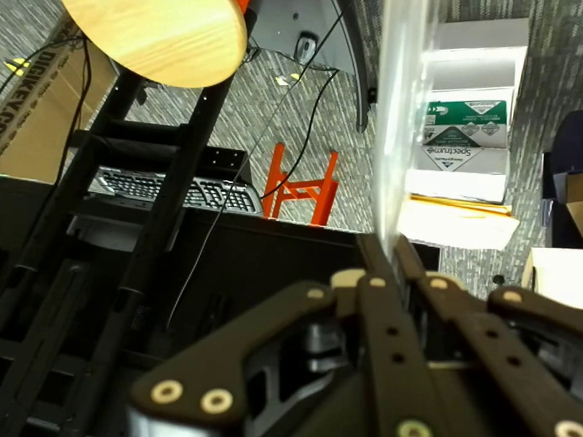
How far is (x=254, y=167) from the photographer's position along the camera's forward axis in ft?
7.971

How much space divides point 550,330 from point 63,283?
1059 mm

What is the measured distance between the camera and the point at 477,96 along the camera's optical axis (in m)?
1.304

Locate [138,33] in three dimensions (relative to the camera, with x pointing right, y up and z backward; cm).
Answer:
(-28.1, 34.1, -82.9)

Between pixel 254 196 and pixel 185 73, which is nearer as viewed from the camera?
pixel 185 73

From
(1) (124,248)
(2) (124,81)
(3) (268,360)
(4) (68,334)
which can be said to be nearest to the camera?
(3) (268,360)

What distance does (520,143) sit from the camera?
182.0 cm

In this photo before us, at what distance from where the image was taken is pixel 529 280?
142.5 cm

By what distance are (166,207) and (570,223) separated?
140.2 centimetres

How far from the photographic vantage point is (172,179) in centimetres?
107.0

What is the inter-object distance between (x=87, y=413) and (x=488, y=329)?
0.919m

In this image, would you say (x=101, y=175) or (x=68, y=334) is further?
(x=101, y=175)

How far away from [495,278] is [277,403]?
3.286 meters

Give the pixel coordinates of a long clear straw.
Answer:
(402,108)

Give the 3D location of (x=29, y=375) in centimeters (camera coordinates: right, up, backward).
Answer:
(-51.4, -30.9, -89.0)

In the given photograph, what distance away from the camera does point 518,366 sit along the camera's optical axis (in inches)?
3.39

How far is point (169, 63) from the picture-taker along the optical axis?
0.867m

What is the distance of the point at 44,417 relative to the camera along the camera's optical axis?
33.59 inches
